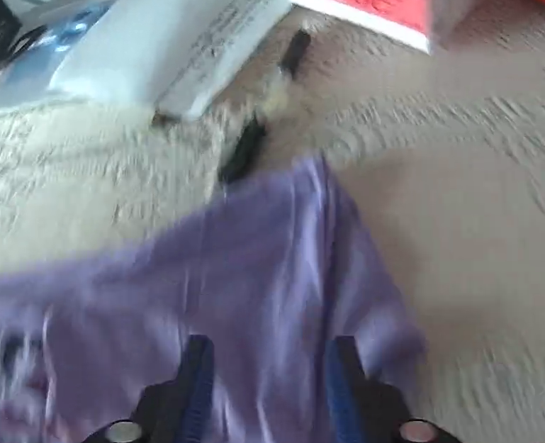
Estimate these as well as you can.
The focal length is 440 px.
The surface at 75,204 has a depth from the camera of 264 millimetres.
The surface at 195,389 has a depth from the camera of 93 millimetres.
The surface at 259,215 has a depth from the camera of 209 millimetres.
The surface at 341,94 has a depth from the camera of 246 millimetres.
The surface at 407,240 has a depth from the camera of 195 millimetres.
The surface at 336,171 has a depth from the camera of 223 millimetres.
